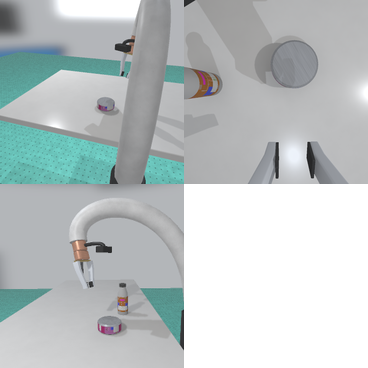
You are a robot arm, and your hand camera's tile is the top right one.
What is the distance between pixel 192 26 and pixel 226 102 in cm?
16.0

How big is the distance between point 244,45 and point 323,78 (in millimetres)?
170

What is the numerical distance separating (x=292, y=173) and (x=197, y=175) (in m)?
0.192

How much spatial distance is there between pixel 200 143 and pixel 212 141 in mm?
24

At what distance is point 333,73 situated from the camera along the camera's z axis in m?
0.269

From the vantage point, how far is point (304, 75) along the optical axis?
0.234 meters

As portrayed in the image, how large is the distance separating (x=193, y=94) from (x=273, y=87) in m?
0.136

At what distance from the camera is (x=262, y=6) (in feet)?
0.867

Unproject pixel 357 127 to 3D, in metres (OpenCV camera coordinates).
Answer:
(0.170, 0.073, 0.273)

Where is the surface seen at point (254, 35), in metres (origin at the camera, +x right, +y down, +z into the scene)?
(-0.042, -0.111, 0.266)

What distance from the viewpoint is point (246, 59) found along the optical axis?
0.268 m

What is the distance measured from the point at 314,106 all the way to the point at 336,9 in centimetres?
19.9

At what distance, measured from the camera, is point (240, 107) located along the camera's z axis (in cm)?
27.1

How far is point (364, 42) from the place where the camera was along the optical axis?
26.7 centimetres

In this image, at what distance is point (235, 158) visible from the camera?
0.275 metres

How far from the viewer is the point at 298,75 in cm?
23.4

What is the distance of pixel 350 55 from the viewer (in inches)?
10.54

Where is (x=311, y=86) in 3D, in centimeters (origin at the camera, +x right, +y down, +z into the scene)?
(7.3, -1.2, 27.0)
